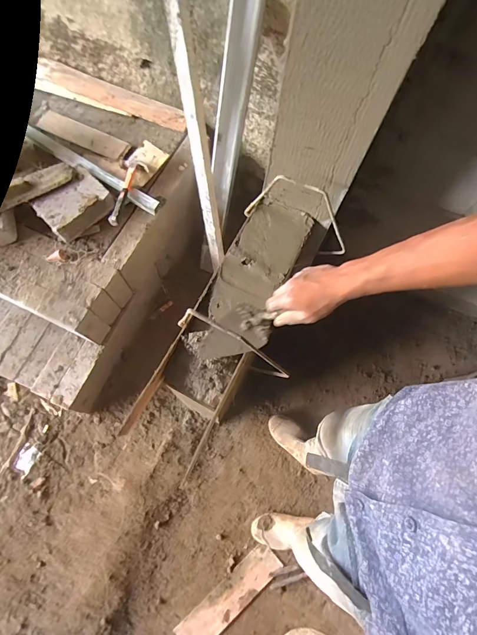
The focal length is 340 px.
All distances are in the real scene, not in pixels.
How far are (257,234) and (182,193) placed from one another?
605mm

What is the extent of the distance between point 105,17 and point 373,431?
1.382 metres

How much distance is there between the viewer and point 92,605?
1047 mm

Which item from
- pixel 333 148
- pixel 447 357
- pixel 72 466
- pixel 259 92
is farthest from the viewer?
pixel 447 357

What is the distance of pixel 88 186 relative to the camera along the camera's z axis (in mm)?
1033

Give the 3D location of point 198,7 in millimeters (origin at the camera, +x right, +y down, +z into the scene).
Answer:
(-110, -842, 919)

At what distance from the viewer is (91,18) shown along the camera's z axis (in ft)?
3.536

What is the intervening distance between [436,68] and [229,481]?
1.306 m

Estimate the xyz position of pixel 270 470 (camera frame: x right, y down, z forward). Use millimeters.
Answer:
(118, 562, 1239)

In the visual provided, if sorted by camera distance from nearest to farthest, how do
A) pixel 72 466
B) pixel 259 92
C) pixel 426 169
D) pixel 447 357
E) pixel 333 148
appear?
pixel 333 148 → pixel 426 169 → pixel 259 92 → pixel 72 466 → pixel 447 357

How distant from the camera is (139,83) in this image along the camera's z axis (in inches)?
48.07

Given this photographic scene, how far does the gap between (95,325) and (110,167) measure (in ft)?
1.773

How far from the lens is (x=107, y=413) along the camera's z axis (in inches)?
49.82

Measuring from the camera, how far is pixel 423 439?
34.2cm

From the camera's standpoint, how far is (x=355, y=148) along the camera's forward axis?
0.578 meters

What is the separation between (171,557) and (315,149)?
1271mm

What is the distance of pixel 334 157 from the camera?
0.618 metres

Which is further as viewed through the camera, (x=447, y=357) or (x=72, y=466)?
(x=447, y=357)

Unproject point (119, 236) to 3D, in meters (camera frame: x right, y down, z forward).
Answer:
(-0.386, -0.262, 1.094)

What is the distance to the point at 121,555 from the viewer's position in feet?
3.604

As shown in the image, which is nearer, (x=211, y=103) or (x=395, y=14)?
(x=395, y=14)

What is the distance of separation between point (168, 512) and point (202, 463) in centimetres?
18.8

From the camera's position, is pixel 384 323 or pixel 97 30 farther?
pixel 384 323
